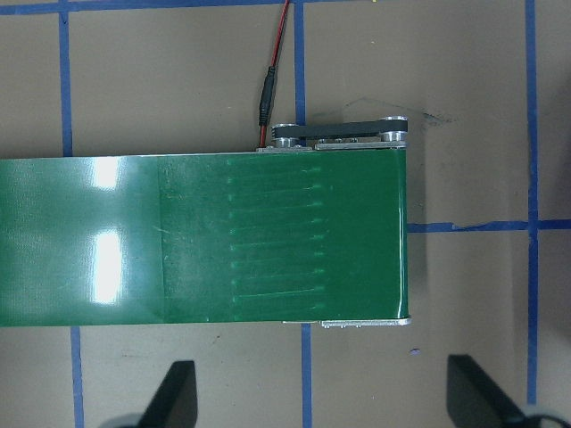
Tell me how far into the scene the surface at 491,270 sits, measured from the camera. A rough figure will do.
I'd estimate 17 inches.
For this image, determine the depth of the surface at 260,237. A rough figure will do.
Estimated at 14 inches.
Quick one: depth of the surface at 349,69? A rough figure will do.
16 inches or so.
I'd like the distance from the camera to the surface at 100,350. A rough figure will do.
About 17 inches from the camera.
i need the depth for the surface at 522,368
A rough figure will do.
Looks like 17 inches.
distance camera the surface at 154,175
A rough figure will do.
That's 14 inches.
